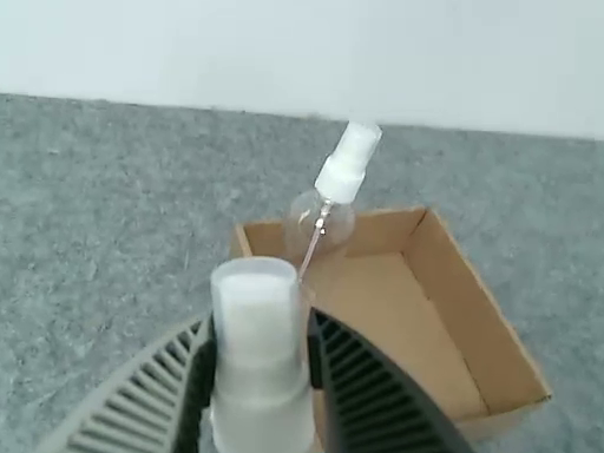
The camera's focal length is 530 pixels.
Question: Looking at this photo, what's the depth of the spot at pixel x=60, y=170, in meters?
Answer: 0.478

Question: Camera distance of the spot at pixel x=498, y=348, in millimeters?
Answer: 412

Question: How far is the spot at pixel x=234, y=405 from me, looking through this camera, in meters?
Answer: 0.129

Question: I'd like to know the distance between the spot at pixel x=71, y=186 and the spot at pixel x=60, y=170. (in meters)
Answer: 0.023

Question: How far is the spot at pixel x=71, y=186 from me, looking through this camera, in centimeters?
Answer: 46.8

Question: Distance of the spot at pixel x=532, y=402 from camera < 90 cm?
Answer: Yes

